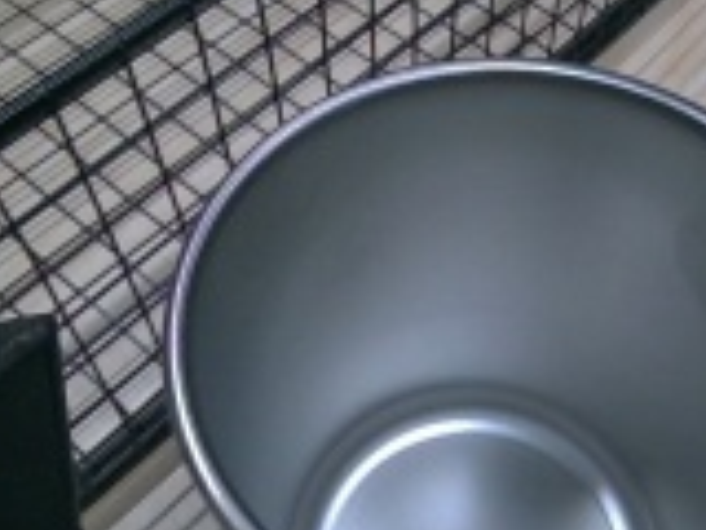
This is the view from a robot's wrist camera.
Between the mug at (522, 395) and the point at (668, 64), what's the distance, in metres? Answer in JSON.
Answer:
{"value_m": 0.151}
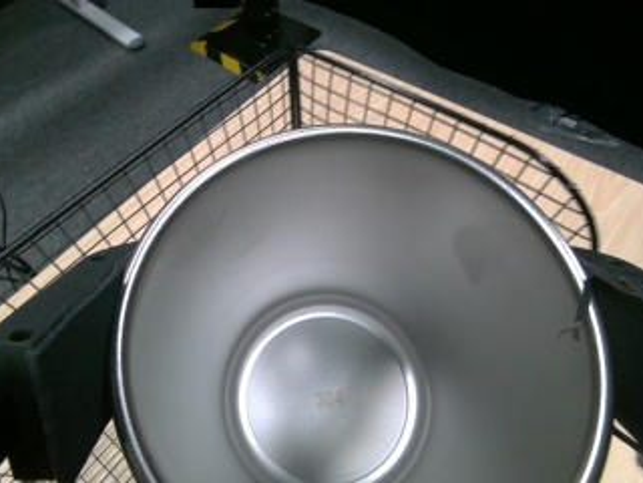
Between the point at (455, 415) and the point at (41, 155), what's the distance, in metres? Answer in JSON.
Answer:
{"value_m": 1.603}
